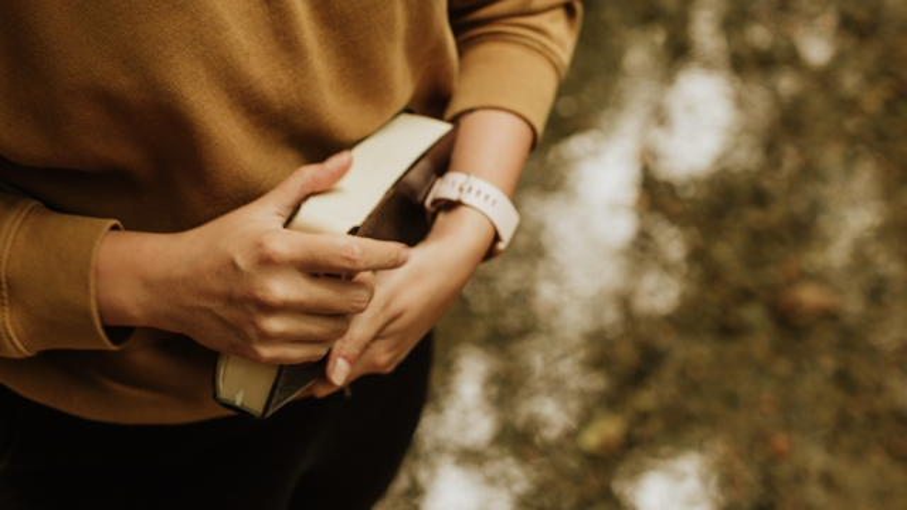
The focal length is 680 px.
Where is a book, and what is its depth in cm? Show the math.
Location: (353, 213)
Endpoints: (237, 411), (430, 119)
Apparent span = sqrt((430 - 237)**2 + (411 - 119)**2) = 350 px
True span ~ 19.2 cm
Depth = focal length * true span / apparent span = 680 * 19.2 / 350 = 37.3 cm
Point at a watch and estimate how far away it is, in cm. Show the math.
Location: (478, 201)
Endpoints: (438, 179), (515, 228)
Apparent span = sqrt((515 - 438)**2 + (228 - 179)**2) = 91 px
True span ~ 5.6 cm
Depth = focal length * true span / apparent span = 680 * 5.6 / 91 = 41.8 cm
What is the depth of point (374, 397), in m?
0.467
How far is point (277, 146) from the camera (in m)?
0.355
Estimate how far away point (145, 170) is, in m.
0.322
